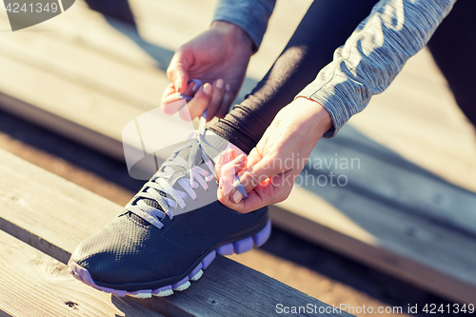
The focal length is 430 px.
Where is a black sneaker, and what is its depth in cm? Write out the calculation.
Position in the image: (169, 229)
Edges: (89, 285), (227, 148)
Size in pixels = sqrt((227 - 89)**2 + (285 - 148)**2) = 194 px
Physical size ~ 22.1 cm
Depth = focal length * physical size / size in pixels = 430 * 22.1 / 194 = 49.0 cm
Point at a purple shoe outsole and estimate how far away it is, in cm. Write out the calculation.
Position in the image: (190, 276)
Edges: (86, 284), (268, 236)
Size in pixels = sqrt((268 - 86)**2 + (284 - 236)**2) = 188 px
Physical size ~ 22.4 cm
Depth = focal length * physical size / size in pixels = 430 * 22.4 / 188 = 51.2 cm
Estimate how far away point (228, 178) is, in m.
0.472
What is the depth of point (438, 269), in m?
0.657
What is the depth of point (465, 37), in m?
0.665
